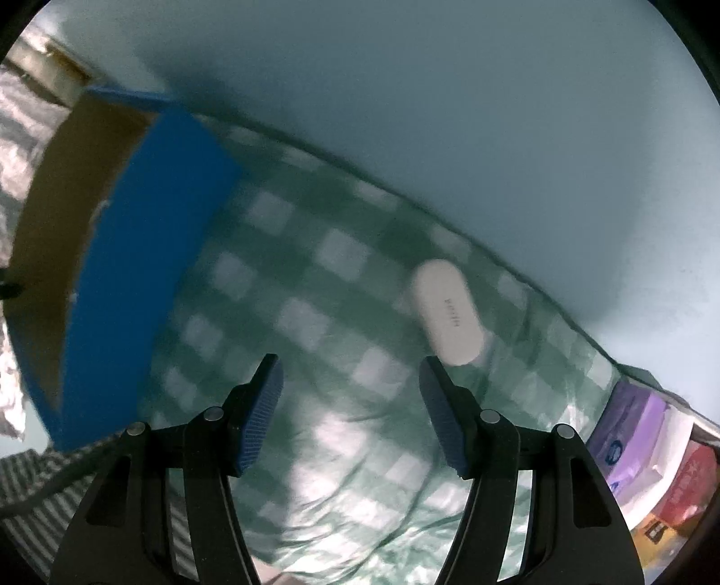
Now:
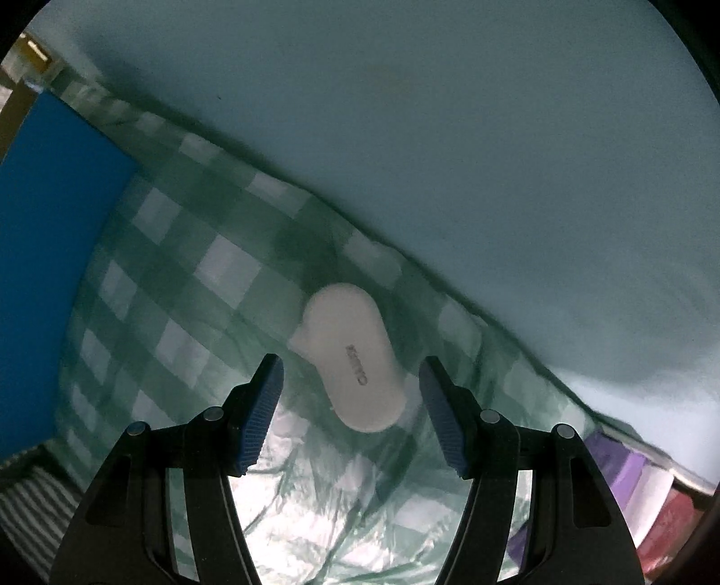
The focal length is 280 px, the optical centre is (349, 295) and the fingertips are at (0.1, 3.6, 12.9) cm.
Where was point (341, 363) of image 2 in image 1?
[441, 312]
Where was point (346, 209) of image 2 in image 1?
[431, 208]
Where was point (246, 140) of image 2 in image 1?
[350, 154]
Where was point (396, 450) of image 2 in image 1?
[475, 385]
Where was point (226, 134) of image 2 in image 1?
[325, 148]
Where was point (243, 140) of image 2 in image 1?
[345, 154]
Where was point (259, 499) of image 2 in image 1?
[363, 446]
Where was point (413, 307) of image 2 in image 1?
[481, 276]
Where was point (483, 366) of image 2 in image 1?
[531, 320]
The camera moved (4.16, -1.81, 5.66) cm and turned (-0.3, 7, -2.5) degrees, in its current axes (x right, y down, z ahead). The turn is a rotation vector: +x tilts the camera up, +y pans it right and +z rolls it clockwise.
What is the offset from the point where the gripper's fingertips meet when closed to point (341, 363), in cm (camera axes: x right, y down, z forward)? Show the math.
In image 1: (441, 312)
Lens distortion: small
Corrected for the turn = (441, 312) rotated by (0.3, -7, 2.5) degrees = (404, 313)
Parallax in x = 404 - 341 = 63 px
Pixels from centre = 404 - 349 = 55 px
Depth = (focal length * move right - pixels from centre * move ahead) / parallax = (280 * 4.16 - 55 * 5.66) / 63 = (1164.8 - 311.3) / 63 = 853.5 / 63 = 13.5 cm
Right of the camera = (x - centre x) * depth / focal length = (341 - 349) * 13.5 / 280 = -0.4 cm
Down from the camera = (y - centre y) * depth / focal length = (363 - 295) * 13.5 / 280 = 3.3 cm
Offset = (right, down, depth) - fingertips = (-0.4, 3.3, 13.5) - (0.1, 3.6, 12.9) = (-0.5, -0.3, 0.6) cm
Is that point where the fingertips would close? maybe
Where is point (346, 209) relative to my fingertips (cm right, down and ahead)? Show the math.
In image 1: (431, 208)
Lens distortion: too large to triangulate
Estimated depth ≈ 15.0 cm
Right of the camera ≈ -0.2 cm
Down from the camera ≈ -4.8 cm
Offset = (right, down, depth) - fingertips = (-0.2, -4.8, 15.0) - (0.1, 3.6, 12.9) = (-0.3, -8.4, 2.1) cm
Is that point where the fingertips would close? no
